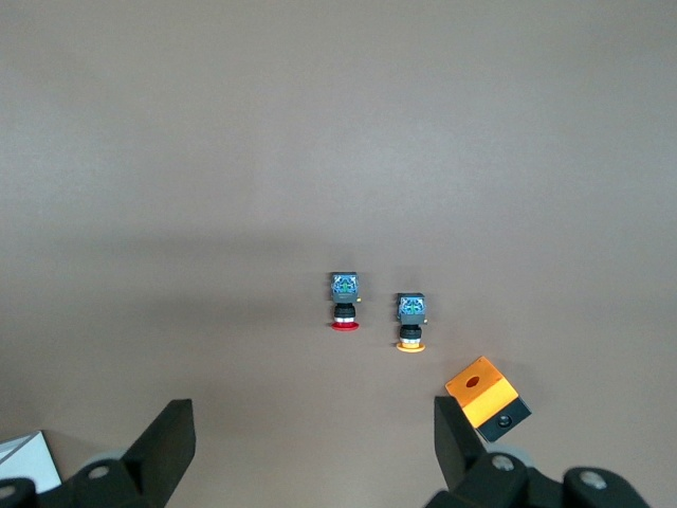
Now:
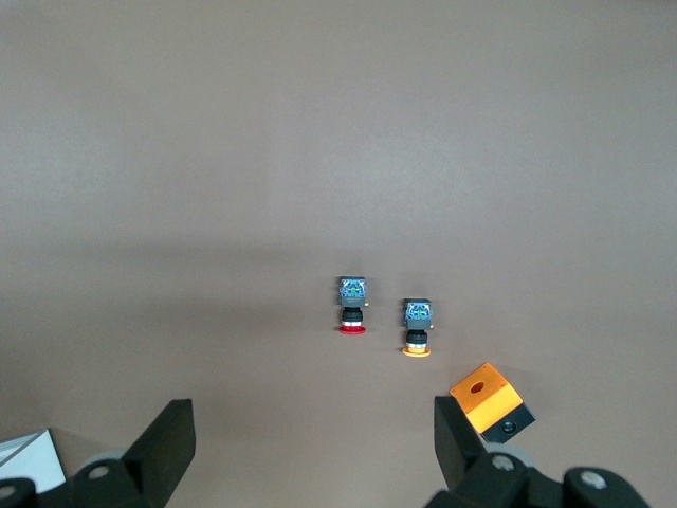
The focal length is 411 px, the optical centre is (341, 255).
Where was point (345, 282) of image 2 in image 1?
[337, 277]
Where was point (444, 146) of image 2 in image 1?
[436, 137]
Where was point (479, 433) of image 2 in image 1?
[476, 429]
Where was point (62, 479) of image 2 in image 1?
[59, 481]
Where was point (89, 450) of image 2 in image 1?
[85, 451]
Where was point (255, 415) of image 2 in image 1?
[249, 413]
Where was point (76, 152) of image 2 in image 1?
[59, 151]
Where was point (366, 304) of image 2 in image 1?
[358, 299]
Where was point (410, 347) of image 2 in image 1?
[404, 342]
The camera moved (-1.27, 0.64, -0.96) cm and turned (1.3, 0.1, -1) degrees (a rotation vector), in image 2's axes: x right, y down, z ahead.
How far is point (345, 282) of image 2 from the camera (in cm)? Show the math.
Match in image 1: (337, 277)
Lens distortion: small
Corrected for the turn = (337, 277) rotated by (-1.3, -0.1, 1) degrees = (336, 286)
Disparity in x = 336 - 345 = -9 px, too small to triangulate
Depth ~ 55.4 cm
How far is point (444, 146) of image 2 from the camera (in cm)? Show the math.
Match in image 1: (436, 137)
Lens distortion: small
Corrected for the turn = (436, 137) rotated by (-1.3, -0.1, 1) degrees = (437, 149)
Disparity in x = 437 - 444 = -7 px, too small to triangulate
Depth ~ 55.2 cm
